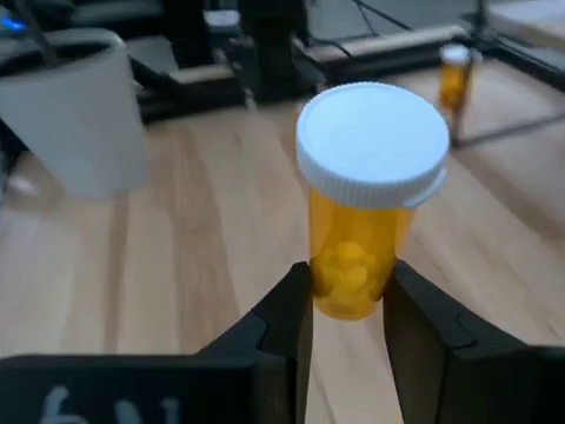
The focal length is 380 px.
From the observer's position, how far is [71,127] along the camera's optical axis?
364mm

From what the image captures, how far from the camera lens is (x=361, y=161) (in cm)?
6.0

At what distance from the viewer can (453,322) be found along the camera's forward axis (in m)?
0.07

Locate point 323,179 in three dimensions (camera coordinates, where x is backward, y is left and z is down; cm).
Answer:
(-6.2, -0.7, -0.5)

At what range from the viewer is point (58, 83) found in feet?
1.10

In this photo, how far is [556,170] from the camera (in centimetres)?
38.5

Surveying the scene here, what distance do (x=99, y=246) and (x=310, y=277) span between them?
1.095ft

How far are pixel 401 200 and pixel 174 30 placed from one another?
3.141 ft

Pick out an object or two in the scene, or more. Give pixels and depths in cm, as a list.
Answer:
- white cap [370,177]: 5.9 cm

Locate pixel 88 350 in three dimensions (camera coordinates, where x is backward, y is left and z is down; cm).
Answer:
(-28.6, 14.3, 10.3)

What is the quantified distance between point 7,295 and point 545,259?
0.46 meters

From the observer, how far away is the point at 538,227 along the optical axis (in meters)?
0.33

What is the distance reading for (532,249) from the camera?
30.8 cm

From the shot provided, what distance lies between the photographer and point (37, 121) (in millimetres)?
353

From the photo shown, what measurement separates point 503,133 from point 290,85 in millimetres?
294

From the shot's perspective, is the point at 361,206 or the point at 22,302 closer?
the point at 361,206

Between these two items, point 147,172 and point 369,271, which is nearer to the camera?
point 369,271

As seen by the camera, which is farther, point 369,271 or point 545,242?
point 545,242
